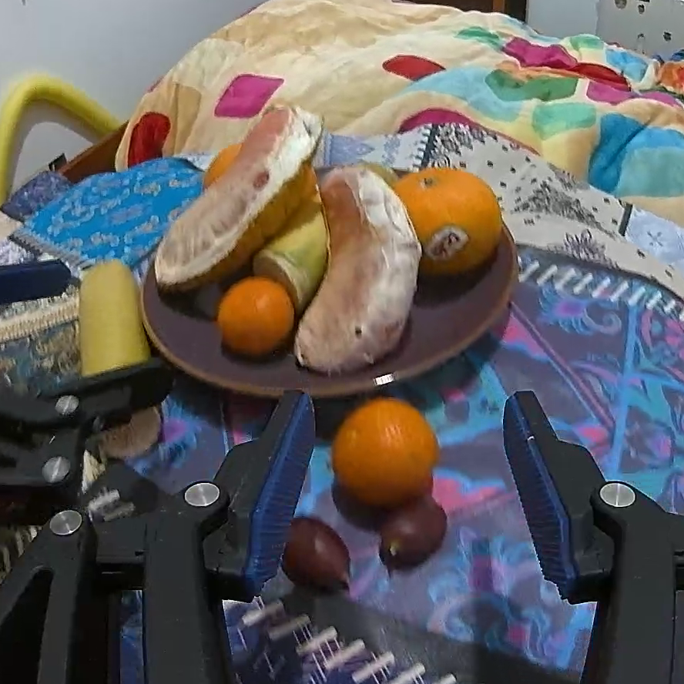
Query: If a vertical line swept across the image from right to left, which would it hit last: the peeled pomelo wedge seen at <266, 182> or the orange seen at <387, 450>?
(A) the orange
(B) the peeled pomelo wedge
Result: (B) the peeled pomelo wedge
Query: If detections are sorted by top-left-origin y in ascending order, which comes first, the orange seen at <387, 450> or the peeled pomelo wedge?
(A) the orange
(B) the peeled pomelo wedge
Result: (B) the peeled pomelo wedge
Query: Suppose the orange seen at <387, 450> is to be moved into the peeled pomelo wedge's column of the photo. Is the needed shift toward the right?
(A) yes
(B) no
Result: (B) no
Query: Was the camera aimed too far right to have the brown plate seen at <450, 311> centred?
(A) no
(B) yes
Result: (A) no
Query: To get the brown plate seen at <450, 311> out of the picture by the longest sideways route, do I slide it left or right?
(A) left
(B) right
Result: (A) left
